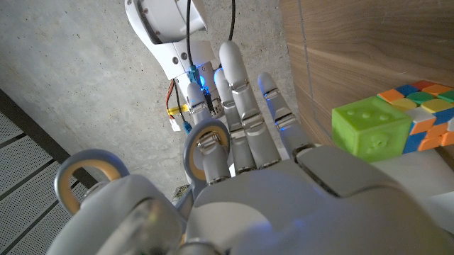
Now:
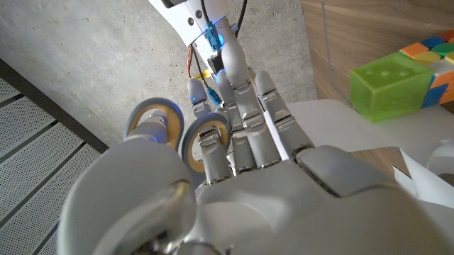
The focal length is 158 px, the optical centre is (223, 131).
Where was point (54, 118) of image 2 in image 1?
[22, 131]
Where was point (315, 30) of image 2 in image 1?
[299, 69]
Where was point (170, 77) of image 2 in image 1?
[158, 98]
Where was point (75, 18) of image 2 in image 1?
[66, 33]
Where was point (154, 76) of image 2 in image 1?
[142, 96]
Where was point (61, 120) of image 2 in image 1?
[30, 133]
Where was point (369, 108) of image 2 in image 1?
[352, 149]
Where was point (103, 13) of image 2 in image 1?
[95, 31]
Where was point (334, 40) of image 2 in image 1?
[316, 79]
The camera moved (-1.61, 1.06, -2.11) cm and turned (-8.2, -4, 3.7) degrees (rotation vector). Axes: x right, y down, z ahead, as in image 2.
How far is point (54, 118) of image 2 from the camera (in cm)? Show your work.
In image 1: (22, 131)
Lens distortion: small
Corrected for the turn = (22, 131) rotated by (8.2, 4, -3.7) degrees = (47, 121)
Parallax in x = 47 - 54 = -7 px, too small to triangulate
Depth ~ 104.9 cm
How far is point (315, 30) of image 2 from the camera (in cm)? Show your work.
In image 1: (299, 69)
Lens distortion: small, but non-square pixels can throw off triangulation
Depth ~ 61.3 cm
